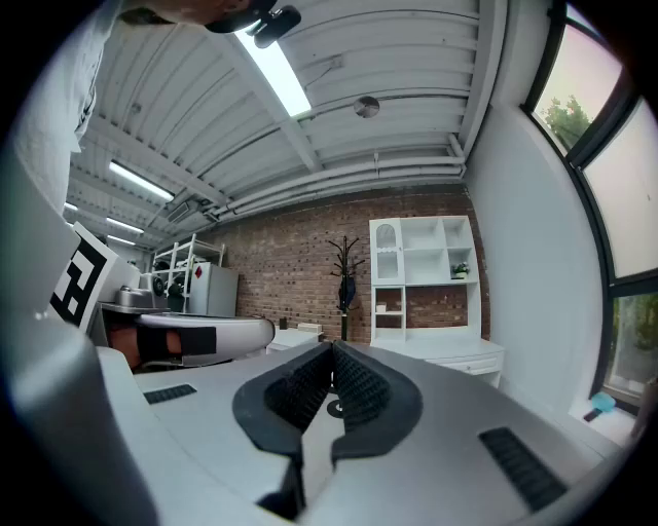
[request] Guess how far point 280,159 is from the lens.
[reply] 186.3 cm
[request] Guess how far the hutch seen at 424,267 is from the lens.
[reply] 151.0 cm
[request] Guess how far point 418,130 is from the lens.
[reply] 131.5 cm
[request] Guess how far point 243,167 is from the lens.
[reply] 194.5 cm
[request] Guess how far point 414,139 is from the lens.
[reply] 143.5 cm
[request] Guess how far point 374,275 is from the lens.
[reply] 141.0 cm
